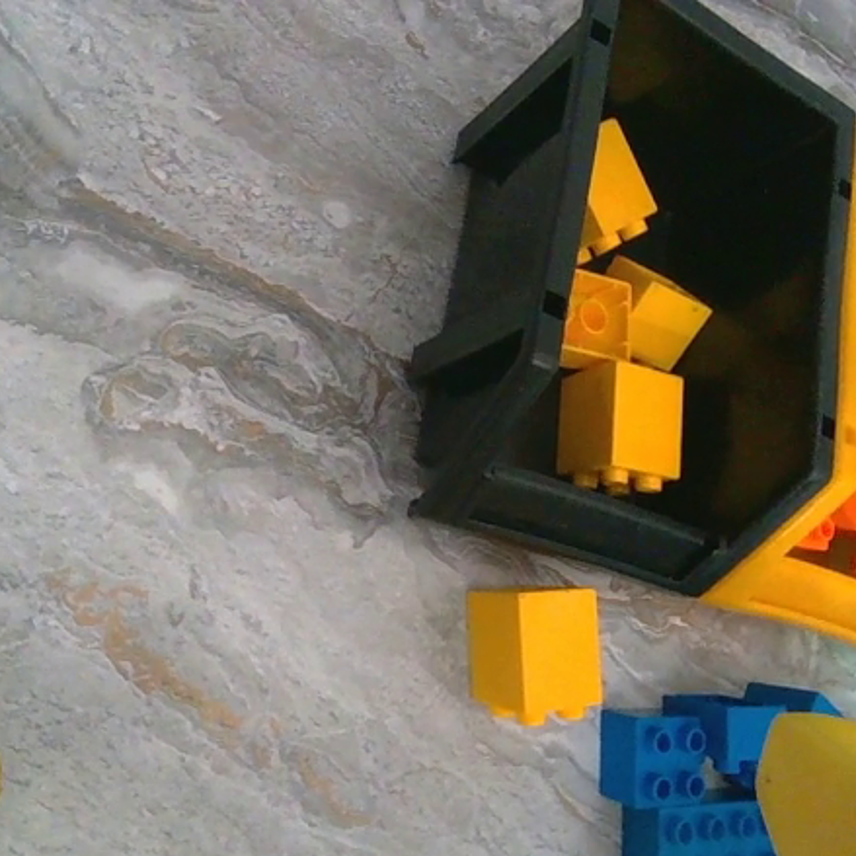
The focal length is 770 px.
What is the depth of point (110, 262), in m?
0.234
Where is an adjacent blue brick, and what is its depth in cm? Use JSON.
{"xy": [710, 847], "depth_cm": 27.9}
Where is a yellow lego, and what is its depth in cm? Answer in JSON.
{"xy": [533, 638], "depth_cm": 24.5}
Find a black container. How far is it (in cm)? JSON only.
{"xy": [743, 151], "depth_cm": 29.0}
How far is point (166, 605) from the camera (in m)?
0.229
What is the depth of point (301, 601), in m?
0.247
